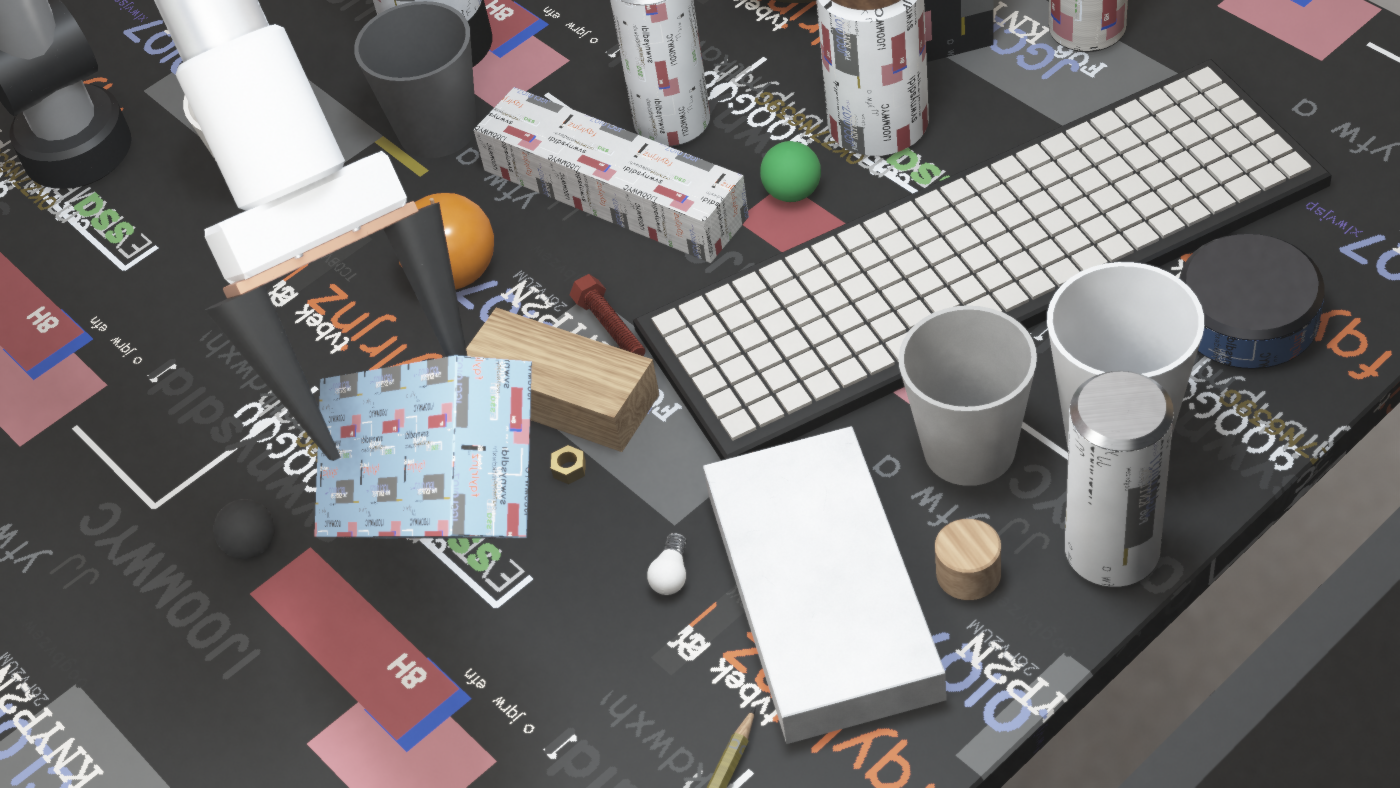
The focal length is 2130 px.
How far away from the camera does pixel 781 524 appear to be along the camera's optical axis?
3.961 ft

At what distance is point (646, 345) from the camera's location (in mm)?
1336

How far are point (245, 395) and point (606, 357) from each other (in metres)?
0.241

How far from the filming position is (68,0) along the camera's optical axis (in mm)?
1627

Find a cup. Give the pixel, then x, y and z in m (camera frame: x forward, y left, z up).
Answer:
(968,375), at (1.254, -0.158, 0.011)

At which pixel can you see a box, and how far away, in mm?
(823,586), 1178 mm

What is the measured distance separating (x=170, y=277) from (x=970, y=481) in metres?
0.560

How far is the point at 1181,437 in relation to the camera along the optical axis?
49.24 inches

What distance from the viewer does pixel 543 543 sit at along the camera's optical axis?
1.255 m

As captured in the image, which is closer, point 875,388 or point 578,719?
point 578,719

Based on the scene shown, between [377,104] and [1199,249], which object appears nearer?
[1199,249]

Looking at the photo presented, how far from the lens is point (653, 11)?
135.4cm

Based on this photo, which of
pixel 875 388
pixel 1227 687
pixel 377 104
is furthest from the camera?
pixel 377 104

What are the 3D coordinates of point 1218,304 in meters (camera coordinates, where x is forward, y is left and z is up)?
(1.266, -0.308, 0.053)

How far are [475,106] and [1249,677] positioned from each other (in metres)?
0.849

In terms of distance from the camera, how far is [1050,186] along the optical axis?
53.93 inches

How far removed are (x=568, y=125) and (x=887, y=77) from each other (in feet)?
0.709

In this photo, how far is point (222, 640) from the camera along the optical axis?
123.7cm

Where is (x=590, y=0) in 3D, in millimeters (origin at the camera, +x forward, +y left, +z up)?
(1558, 80, 288)
